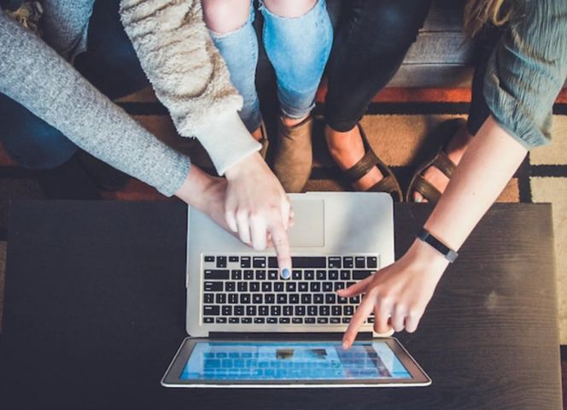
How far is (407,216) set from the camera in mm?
764

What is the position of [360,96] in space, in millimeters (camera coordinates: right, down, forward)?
(143, -200, 973)

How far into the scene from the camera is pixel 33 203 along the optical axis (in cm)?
76

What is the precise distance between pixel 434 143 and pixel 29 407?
39.4 inches

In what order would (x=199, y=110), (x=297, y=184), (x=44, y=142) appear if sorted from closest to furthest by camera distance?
(x=199, y=110), (x=44, y=142), (x=297, y=184)

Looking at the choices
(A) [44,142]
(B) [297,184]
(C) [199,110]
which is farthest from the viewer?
(B) [297,184]

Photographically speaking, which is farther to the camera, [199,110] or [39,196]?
[39,196]

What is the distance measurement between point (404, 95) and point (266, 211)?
73 centimetres

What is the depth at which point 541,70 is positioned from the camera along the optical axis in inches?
26.6

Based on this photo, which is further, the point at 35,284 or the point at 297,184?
the point at 297,184

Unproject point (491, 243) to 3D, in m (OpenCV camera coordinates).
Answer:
(0.30, 0.06, 0.75)

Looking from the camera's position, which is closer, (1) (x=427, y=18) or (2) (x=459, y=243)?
(2) (x=459, y=243)

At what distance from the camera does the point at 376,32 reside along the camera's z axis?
2.86 feet

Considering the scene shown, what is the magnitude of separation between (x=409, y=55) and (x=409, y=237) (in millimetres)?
461

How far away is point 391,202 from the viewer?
29.7 inches

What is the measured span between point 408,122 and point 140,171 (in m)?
0.77

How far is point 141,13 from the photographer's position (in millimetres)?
717

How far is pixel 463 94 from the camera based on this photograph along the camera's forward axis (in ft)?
4.21

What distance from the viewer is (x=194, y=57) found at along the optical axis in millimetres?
703

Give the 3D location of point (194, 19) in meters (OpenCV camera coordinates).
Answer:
(-0.12, -0.26, 0.72)

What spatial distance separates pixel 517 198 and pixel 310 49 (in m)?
0.70

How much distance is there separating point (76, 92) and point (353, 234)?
42 centimetres

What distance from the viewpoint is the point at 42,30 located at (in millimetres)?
854
